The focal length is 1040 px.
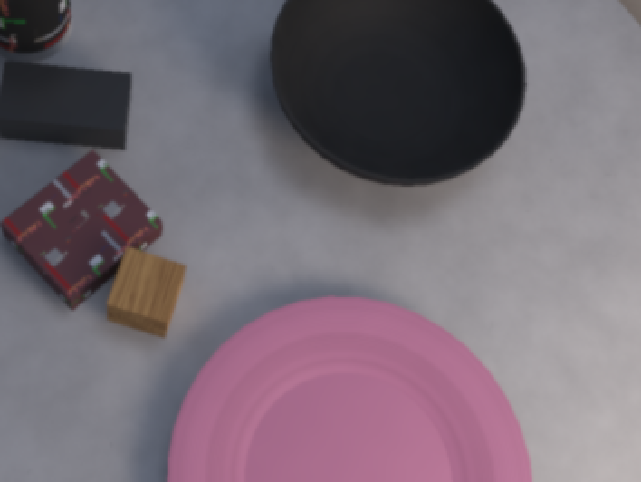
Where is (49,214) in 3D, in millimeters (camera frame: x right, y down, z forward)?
(-191, -18, 720)

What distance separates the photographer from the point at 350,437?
0.732m

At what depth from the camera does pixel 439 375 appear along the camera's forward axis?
0.751 meters

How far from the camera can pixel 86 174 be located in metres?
0.735

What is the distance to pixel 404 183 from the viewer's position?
74.6 cm

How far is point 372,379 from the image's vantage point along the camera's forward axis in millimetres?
749

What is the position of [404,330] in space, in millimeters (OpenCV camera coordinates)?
(60, 64, 755)

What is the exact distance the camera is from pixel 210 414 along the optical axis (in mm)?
712

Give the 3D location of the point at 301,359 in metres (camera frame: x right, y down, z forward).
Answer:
(-0.014, 0.084, 0.739)

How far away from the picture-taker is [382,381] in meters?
0.750

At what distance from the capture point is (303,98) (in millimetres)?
802

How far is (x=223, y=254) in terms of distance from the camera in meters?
0.764
